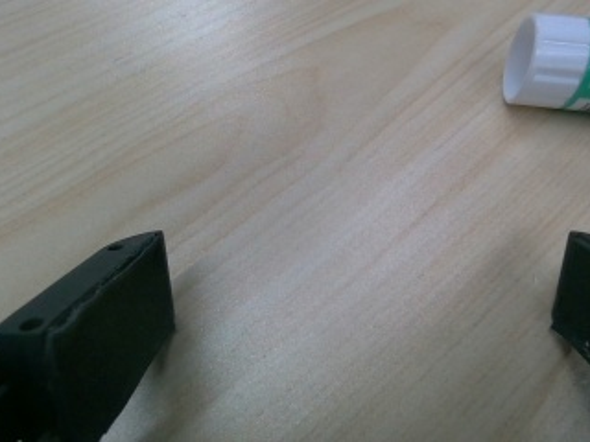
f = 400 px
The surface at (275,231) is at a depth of 11.1cm.
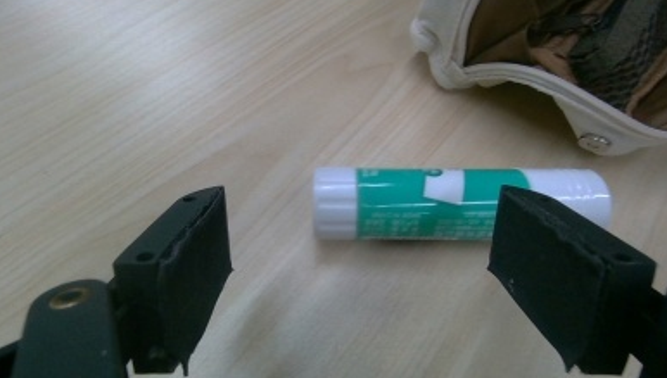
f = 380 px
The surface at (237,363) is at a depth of 12.1cm.
